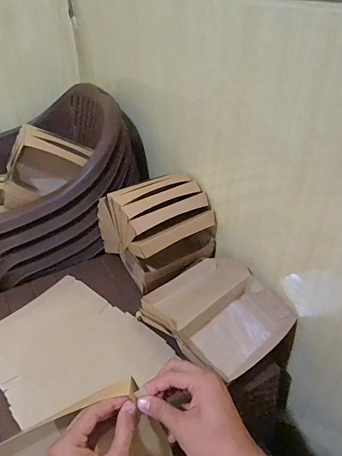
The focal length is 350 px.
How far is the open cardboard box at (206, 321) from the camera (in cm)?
65.2
